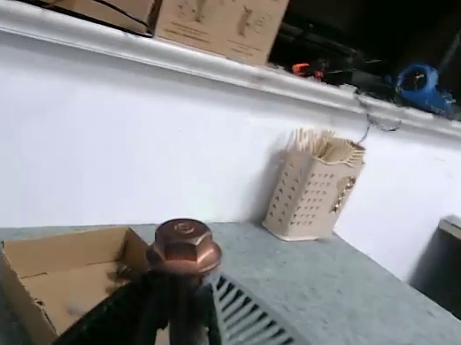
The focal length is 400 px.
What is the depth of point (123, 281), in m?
0.476
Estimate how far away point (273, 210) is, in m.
0.727
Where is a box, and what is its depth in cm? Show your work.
Pixel: (57, 278)
Edges: (11, 304), (110, 227)
Apparent span = sqrt((110 - 11)**2 + (304 - 227)**2) = 125 px
True span ~ 13.9 cm
Distance from the camera = focal length * true span / apparent span = 400 * 13.9 / 125 = 44.5 cm
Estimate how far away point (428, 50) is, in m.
1.020
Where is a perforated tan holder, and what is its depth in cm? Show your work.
Pixel: (312, 190)
Edges: (294, 240), (324, 162)
Apparent span = sqrt((324 - 294)**2 + (240 - 162)**2) = 84 px
True span ~ 15.0 cm
Distance from the camera = focal length * true span / apparent span = 400 * 15.0 / 84 = 71.4 cm
